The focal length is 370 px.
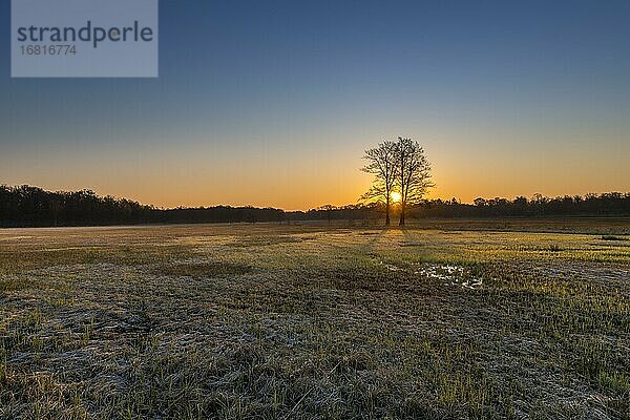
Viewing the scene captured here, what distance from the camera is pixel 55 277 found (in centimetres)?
1458

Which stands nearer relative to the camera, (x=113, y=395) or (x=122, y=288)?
(x=113, y=395)

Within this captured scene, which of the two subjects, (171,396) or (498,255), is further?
(498,255)

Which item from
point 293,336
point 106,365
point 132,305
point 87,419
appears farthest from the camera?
point 132,305

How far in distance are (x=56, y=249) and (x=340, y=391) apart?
29474mm

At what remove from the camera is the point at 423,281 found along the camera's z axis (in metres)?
14.0

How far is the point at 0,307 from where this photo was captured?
9.84 m

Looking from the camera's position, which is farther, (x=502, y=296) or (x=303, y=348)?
(x=502, y=296)

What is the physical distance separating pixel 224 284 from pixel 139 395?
8.57 m

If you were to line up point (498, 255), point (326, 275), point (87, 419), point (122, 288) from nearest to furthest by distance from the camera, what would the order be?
1. point (87, 419)
2. point (122, 288)
3. point (326, 275)
4. point (498, 255)

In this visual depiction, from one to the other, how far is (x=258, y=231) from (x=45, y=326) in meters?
47.9

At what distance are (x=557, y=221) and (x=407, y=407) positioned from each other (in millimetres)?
84277

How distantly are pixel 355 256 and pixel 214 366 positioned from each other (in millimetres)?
16101

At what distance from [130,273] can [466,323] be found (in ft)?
44.5

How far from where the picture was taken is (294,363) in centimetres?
637

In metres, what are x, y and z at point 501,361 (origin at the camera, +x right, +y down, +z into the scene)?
(3.22, 2.62, 6.41)

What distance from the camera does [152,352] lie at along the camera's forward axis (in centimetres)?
684

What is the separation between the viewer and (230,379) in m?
5.83

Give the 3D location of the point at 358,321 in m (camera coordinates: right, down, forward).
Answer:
(1.04, 2.66, 8.84)

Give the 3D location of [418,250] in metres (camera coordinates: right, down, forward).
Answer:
(7.06, 2.76, 25.34)

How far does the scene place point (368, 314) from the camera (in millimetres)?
9500

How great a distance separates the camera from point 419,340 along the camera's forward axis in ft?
24.5

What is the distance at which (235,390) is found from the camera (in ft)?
18.1
